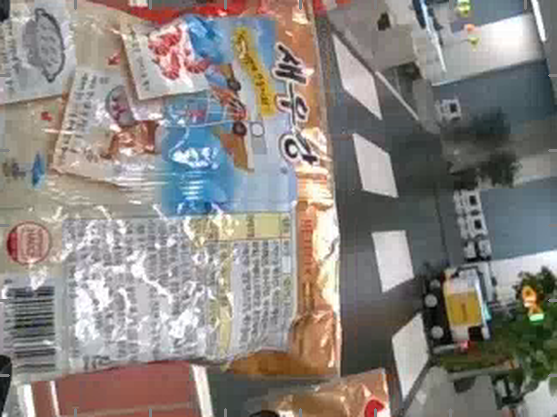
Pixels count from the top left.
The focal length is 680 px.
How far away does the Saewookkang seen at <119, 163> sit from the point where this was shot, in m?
0.251

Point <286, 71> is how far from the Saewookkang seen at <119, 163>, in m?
0.082

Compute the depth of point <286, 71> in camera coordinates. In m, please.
0.285

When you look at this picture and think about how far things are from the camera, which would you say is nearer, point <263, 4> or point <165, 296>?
point <165, 296>

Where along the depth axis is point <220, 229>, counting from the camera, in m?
0.262

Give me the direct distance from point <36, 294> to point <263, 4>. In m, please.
0.154

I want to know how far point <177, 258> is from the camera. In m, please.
0.257

